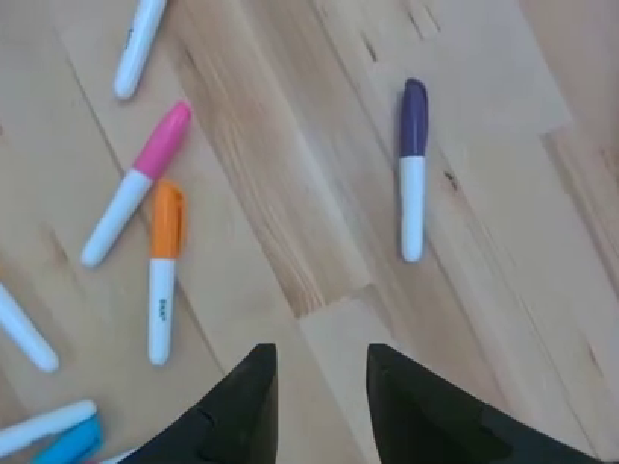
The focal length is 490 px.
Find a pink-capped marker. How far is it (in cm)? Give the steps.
Pixel: (163, 143)
Edges: (86, 266), (188, 105)
Apparent size = √((188 - 86)² + (266 - 105)²) = 191 px
Actual size ≈ 9.1 cm
Depth = focal length × actual size / apparent size = 490 × 9.1 / 191 = 23.3 cm
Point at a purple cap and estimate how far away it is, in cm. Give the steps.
Pixel: (416, 96)
Edges: (413, 79), (413, 155)
Apparent size = 155 - 79 = 76 px
Actual size ≈ 3.7 cm
Depth = focal length × actual size / apparent size = 490 × 3.7 / 76 = 23.9 cm
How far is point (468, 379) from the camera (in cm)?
25.2
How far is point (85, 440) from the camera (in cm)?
23.3
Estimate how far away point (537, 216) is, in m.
0.25
